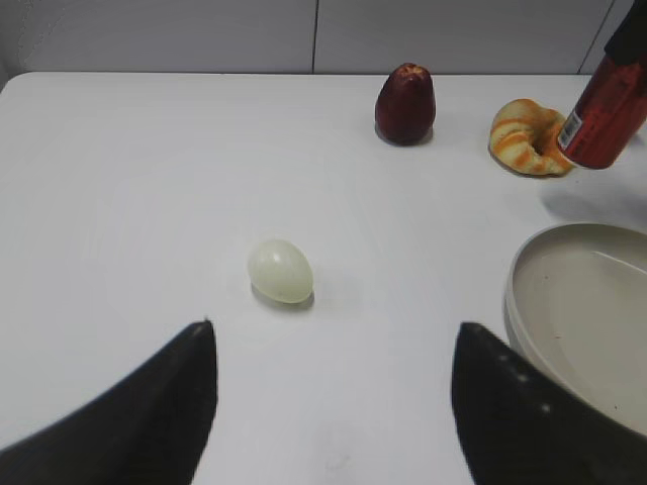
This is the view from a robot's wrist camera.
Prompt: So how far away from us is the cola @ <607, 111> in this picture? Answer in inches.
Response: Close to 15.8 inches.

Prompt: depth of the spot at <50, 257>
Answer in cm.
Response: About 41.3 centimetres from the camera.

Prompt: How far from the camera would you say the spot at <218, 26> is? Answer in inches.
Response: The depth is 24.0 inches.

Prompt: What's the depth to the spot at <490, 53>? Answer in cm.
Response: 68.3 centimetres or so.

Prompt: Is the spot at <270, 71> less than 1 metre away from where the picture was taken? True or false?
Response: True.

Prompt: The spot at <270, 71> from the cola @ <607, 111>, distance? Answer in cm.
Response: ~40.9 centimetres

